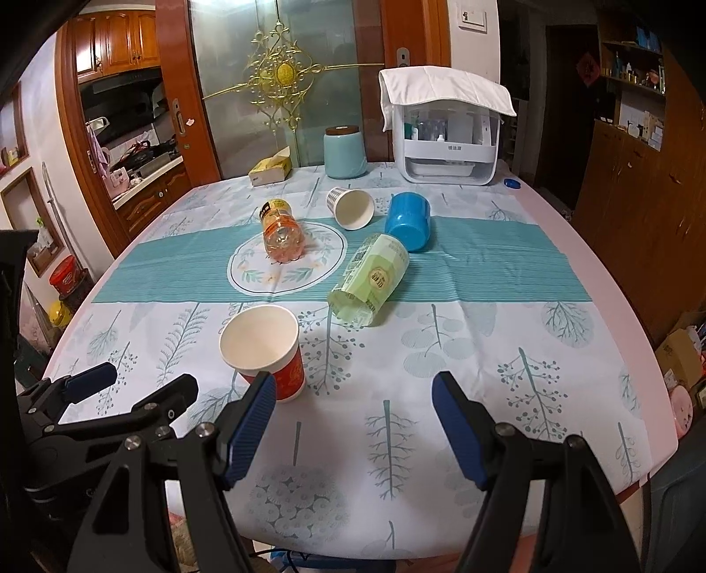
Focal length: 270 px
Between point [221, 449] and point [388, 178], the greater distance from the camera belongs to point [388, 178].
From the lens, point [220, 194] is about 69 centimeters away.
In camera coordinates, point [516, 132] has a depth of 222 centimeters.
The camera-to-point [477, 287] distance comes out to 34 centimeters.
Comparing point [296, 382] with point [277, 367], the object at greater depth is point [296, 382].
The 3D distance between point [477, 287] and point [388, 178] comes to 43 centimeters.
